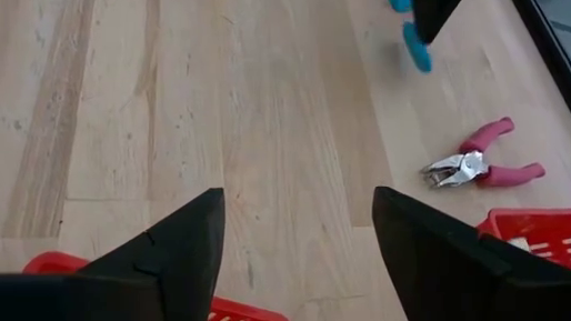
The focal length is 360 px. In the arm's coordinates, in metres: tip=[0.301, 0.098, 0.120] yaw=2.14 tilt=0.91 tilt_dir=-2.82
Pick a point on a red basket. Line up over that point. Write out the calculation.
Red basket: pixel (238, 320)
Spot straight below the gripper: (217, 268)
Offset right in the image ≈ 0.001 m
Offset up in the image ≈ -0.029 m
Image right, in the arm's axes = (cos(yaw), sin(yaw)) = (cos(2.14), sin(2.14)) = (-0.539, 0.842)
Image up, in the arm's axes = (-sin(yaw), cos(yaw)) = (-0.842, -0.539)
Move = offset right × image right + offset up × image up = 0.001 × (-0.539, 0.842) + (-0.029) × (-0.842, -0.539) = (0.024, 0.016) m
Goal = tip + move = (0.301, 0.098) + (0.024, 0.016) = (0.325, 0.114) m
Distance to move = √(0.024² + 0.016²) = 0.029 m
Lined up already (within 0.02 m)? 0.029 ≥ 0.02, so no
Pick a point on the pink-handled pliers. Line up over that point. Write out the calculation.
Pink-handled pliers: pixel (463, 169)
Spot straight below the gripper: (217, 268)
Offset right in the image ≈ 0.203 m
Offset up in the image ≈ 0.089 m
Image right, in the arm's axes = (cos(yaw), sin(yaw)) = (cos(2.14), sin(2.14)) = (-0.539, 0.842)
Image up, in the arm's axes = (-sin(yaw), cos(yaw)) = (-0.842, -0.539)
Move = offset right × image right + offset up × image up = 0.203 × (-0.539, 0.842) + 0.089 × (-0.842, -0.539) = (-0.184, 0.123) m
Goal = tip + move = (0.301, 0.098) + (-0.184, 0.123) = (0.117, 0.221) m
Distance to move = √((-0.184)² + 0.123²) = 0.221 m
Lined up already (within 0.02 m)? 0.221 ≥ 0.02, so no
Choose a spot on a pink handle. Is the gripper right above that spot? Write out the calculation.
Pink handle: pixel (478, 142)
Spot straight below the gripper: (217, 268)
Offset right in the image ≈ 0.228 m
Offset up in the image ≈ 0.117 m
Image right, in the arm's axes = (cos(yaw), sin(yaw)) = (cos(2.14), sin(2.14)) = (-0.539, 0.842)
Image up, in the arm's axes = (-sin(yaw), cos(yaw)) = (-0.842, -0.539)
Move = offset right × image right + offset up × image up = 0.228 × (-0.539, 0.842) + 0.117 × (-0.842, -0.539) = (-0.221, 0.129) m
Goal = tip + move = (0.301, 0.098) + (-0.221, 0.129) = (0.080, 0.227) m
Distance to move = √((-0.221)² + 0.129²) = 0.256 m
Lined up (within 0.02 m)? 0.256 ≥ 0.02, so no
